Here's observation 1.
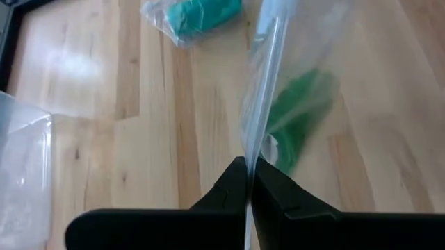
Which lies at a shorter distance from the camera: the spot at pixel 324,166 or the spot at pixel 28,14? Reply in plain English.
The spot at pixel 324,166 is the nearer one.
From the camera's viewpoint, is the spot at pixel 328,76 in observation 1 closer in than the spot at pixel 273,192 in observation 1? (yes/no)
no
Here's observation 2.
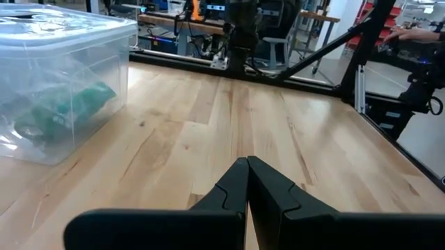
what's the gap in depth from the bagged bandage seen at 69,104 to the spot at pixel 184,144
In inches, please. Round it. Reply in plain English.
Roughly 3 inches.
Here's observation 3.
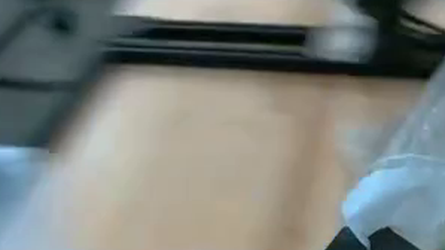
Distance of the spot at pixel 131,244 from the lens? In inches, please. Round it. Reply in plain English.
Its depth is about 18 inches.
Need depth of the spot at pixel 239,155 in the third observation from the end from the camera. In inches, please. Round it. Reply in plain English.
10 inches or so.
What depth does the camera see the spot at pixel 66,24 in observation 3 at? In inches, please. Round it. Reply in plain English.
90 inches.
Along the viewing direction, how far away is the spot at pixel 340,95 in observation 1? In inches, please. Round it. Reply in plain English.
I'd say 10 inches.
